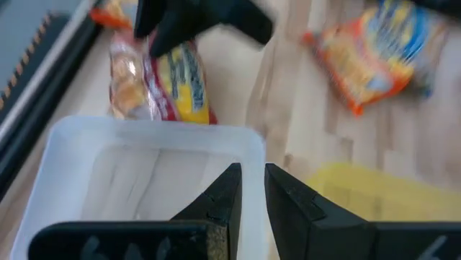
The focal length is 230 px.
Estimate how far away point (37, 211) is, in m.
0.213
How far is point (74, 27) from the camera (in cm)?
29.1
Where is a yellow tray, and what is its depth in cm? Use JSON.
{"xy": [386, 198], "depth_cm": 28.9}
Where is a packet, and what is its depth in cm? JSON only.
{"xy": [157, 92], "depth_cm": 25.2}
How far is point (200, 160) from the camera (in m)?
0.272
